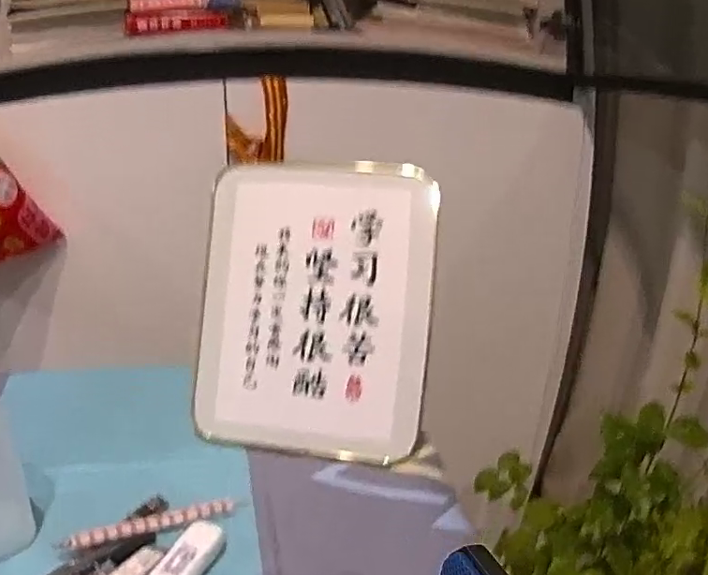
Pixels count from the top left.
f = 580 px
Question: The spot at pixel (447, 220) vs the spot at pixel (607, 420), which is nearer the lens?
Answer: the spot at pixel (607, 420)

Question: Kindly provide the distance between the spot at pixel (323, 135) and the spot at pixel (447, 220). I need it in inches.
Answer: around 8.3 inches

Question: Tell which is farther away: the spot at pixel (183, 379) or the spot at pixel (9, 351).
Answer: the spot at pixel (9, 351)

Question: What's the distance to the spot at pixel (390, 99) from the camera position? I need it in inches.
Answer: around 29.7 inches

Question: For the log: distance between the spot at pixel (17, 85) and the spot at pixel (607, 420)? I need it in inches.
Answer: around 32.2 inches

